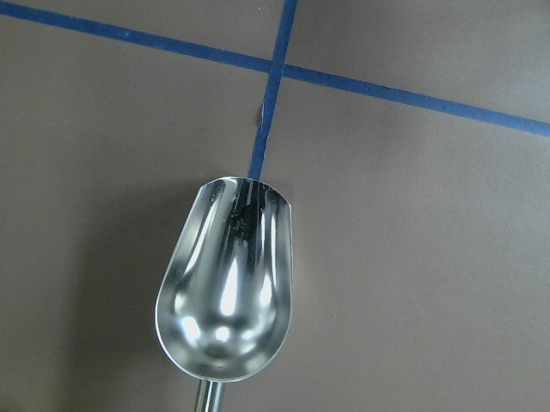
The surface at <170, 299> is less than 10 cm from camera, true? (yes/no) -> no
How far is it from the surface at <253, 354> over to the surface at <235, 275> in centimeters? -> 5.9
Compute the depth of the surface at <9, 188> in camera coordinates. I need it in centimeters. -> 31.4
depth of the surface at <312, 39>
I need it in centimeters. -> 31.5
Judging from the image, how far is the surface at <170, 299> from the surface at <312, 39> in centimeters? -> 22.8
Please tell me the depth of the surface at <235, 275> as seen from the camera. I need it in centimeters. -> 29.9
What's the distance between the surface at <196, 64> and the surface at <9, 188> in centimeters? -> 17.7
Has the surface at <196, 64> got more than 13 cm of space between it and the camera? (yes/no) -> yes
